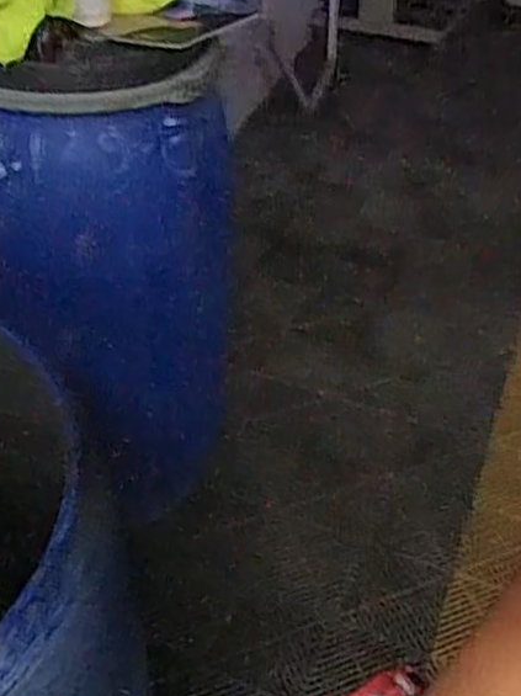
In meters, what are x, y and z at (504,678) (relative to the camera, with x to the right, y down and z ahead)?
(0.101, 0.138, 0.316)

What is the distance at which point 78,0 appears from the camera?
106.3cm

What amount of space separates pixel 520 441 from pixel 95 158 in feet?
4.149

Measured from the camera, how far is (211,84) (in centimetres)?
122.1

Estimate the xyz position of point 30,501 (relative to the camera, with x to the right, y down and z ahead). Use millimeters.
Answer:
(-273, 183, 889)

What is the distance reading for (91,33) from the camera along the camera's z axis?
1057 mm

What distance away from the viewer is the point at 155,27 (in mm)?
1120

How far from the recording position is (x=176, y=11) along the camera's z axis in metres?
1.144

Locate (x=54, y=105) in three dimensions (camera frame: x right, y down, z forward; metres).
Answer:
(-0.269, -0.312, 1.025)

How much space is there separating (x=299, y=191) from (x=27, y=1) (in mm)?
1349

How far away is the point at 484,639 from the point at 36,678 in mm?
415

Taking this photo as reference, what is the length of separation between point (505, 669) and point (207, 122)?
3.145 feet

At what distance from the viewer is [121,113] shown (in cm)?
105.6

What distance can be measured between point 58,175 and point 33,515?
476 mm

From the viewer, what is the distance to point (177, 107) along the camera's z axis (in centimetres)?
108.3

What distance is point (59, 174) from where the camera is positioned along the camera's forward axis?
1078mm

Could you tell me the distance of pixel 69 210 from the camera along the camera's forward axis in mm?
1120
